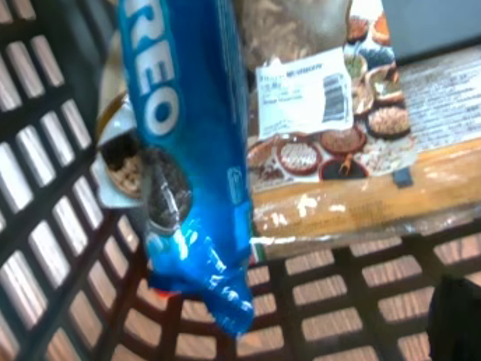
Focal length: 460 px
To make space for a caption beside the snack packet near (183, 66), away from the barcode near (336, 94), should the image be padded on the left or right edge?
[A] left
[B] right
A
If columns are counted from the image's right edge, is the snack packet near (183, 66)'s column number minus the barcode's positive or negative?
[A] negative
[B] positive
B
